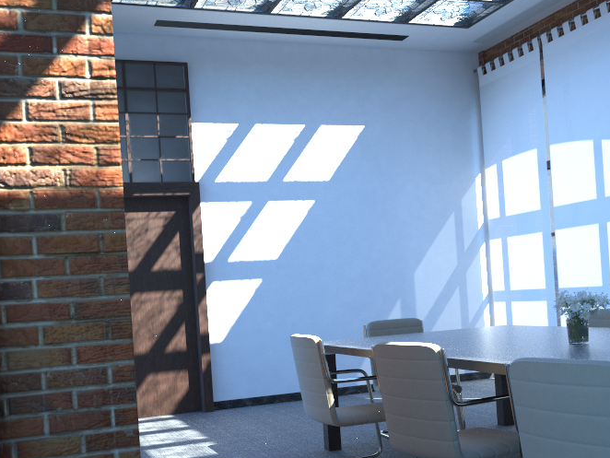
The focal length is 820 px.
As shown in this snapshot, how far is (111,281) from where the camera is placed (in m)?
2.49

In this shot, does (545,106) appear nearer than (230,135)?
No

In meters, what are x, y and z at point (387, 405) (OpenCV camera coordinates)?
(0.41, 0.89, 4.03)

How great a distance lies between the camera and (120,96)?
28.2 ft

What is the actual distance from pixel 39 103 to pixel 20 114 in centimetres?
6

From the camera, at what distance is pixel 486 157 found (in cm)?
992

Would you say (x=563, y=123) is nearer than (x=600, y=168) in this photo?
No

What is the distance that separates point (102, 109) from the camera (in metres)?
2.53

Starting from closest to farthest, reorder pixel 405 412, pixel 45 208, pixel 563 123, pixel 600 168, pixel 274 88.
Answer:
pixel 45 208, pixel 405 412, pixel 600 168, pixel 563 123, pixel 274 88

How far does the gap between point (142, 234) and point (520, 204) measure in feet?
13.8

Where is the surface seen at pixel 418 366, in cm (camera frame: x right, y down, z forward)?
(53, 64, 376)

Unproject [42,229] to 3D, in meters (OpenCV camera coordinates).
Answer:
(-0.77, 0.00, 2.44)

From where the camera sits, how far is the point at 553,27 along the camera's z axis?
8.83 metres

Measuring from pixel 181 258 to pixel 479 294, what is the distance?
3.66 metres

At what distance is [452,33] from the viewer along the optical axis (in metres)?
9.35

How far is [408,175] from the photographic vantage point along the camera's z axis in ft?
31.8

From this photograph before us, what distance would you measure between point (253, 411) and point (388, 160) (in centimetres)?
333

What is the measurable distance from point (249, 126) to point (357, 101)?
136 centimetres

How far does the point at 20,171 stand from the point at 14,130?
12cm

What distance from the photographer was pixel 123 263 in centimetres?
250

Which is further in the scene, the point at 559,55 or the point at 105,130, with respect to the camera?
the point at 559,55

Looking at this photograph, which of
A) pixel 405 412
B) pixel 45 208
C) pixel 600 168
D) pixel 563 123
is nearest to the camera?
pixel 45 208

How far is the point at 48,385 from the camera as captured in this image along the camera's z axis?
2.40 m
